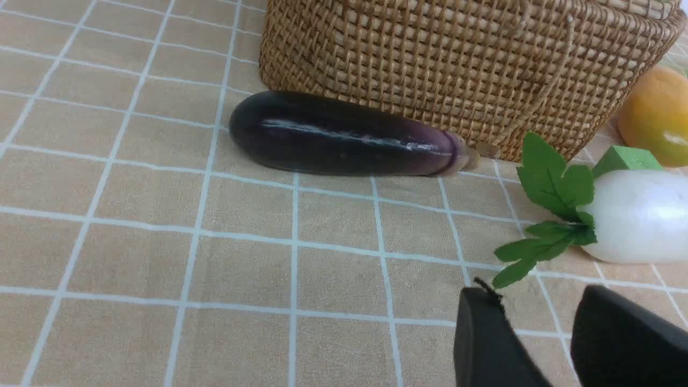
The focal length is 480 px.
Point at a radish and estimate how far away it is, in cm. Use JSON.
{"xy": [639, 215], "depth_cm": 27.1}
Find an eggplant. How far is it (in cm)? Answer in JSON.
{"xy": [344, 134], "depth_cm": 27.0}
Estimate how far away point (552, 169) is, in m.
0.259
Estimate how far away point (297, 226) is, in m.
0.254
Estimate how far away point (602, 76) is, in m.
0.303
